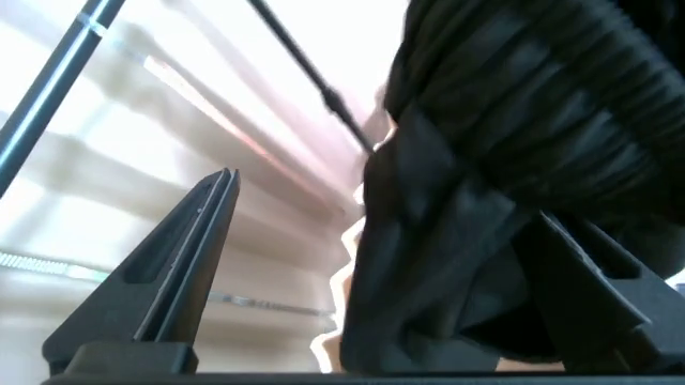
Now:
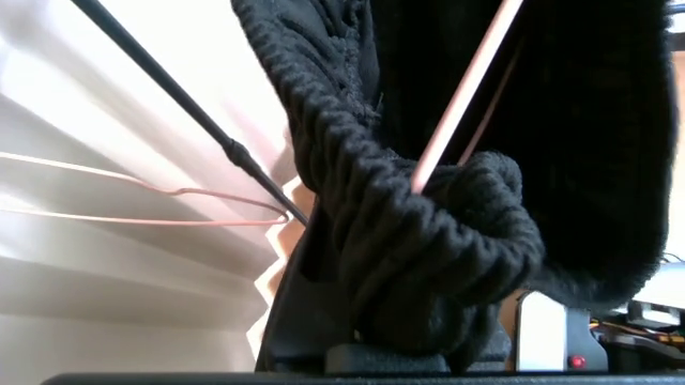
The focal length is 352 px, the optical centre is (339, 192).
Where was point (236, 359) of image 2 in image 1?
[319, 301]
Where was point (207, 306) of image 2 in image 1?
[297, 246]
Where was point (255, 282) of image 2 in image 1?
[342, 234]
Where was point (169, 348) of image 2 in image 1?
[266, 276]
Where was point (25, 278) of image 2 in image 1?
[167, 196]
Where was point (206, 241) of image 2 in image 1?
[299, 189]
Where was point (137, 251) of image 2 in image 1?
[244, 189]
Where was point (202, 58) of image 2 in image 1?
[304, 17]
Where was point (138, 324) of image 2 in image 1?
[243, 251]
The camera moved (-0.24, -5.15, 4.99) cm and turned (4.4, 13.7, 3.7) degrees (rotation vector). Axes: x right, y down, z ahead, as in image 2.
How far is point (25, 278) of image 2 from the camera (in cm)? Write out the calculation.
Match in image 1: (167, 196)
Lens distortion: small
With the camera's turn undone = (167, 196) rotated by (-4.4, -13.7, -3.7) degrees = (47, 242)
Parallax in y = 242 - 278 = -36 px
Pixels from centre = 242 - 192 = 50 px
Depth = (focal length · move down - pixels from centre · move ahead) / parallax = (352 · (-5.15) - 50 · 4.99) / (-36) = (-1812.8 - 249.5) / (-36) = -2062.3 / (-36) = 57.3 cm
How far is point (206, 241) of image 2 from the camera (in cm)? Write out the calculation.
Match in image 1: (299, 189)
Lens distortion: small
With the camera's turn undone = (299, 189) rotated by (-4.4, -13.7, -3.7) degrees = (210, 222)
Parallax in y = 222 - 241 = -19 px
Pixels from centre = 222 - 192 = 30 px
Depth = (focal length · move down - pixels from centre · move ahead) / parallax = (352 · (-5.15) - 30 · 4.99) / (-19) = (-1812.8 - 149.7) / (-19) = -1962.5 / (-19) = 103.3 cm
